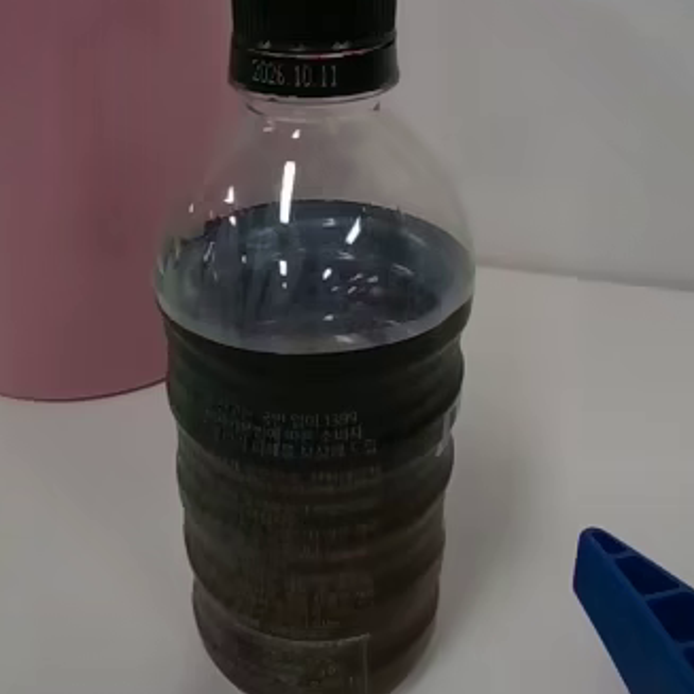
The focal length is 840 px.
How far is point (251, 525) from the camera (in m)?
0.185
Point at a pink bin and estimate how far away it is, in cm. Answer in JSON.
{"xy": [28, 45], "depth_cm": 26.5}
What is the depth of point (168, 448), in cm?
31.4
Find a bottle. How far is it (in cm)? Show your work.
Position in the image: (315, 363)
Opposite edges: (166, 330), (463, 330)
Size in pixels = 463 - 166 = 297 px
Actual size ≈ 6.1 cm
Depth = focal length · actual size / size in pixels = 840 · 6.1 / 297 = 17.3 cm
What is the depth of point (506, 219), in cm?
41.2
